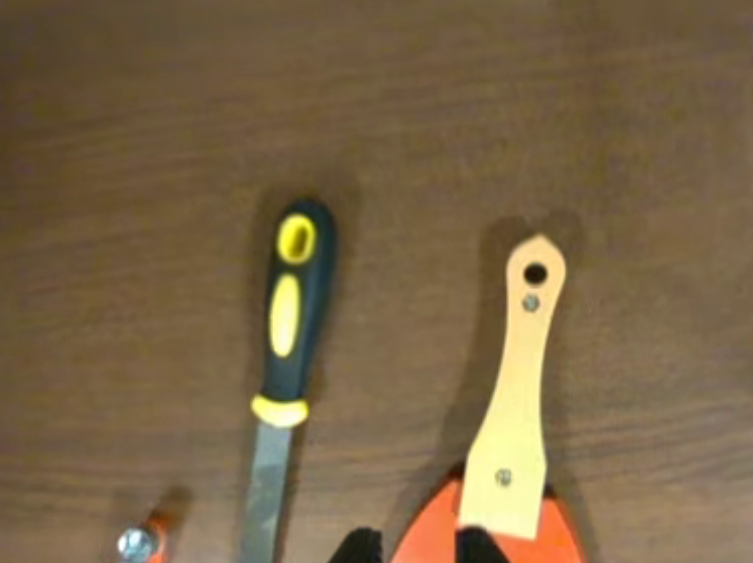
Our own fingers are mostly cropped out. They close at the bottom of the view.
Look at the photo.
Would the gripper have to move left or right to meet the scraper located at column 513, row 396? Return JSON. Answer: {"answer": "right"}
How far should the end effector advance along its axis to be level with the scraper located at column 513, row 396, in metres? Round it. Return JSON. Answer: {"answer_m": 0.17}
